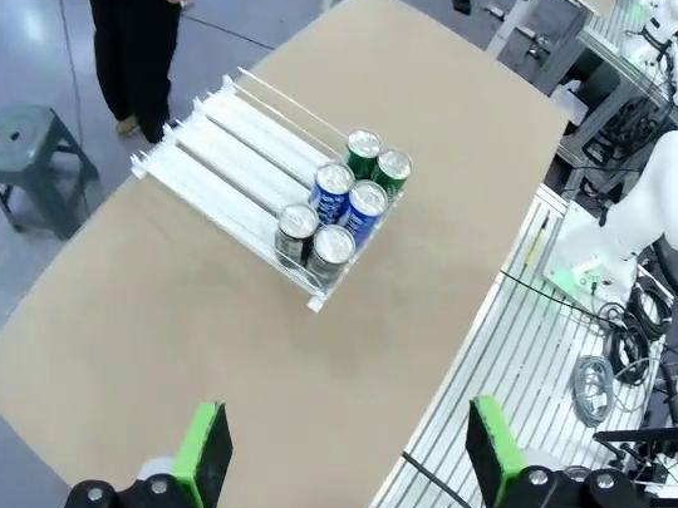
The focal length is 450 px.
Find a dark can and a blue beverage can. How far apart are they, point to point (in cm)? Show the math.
Dark can: at (299, 222), depth ~ 57.5 cm
Blue beverage can: at (335, 176), depth ~ 59.0 cm
Gap in the image plane ~ 7.8 cm
Depth gap = 59.0 - 57.5 = 1.5 cm
Total distance = sqrt(gap in the image plane**2 + depth gap**2) = sqrt(7.8**2 + 1.5**2) = 7.9 cm
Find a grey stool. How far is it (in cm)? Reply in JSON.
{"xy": [25, 137], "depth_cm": 113.2}
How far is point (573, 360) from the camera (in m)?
0.890
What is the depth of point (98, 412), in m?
0.547
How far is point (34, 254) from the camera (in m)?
1.423
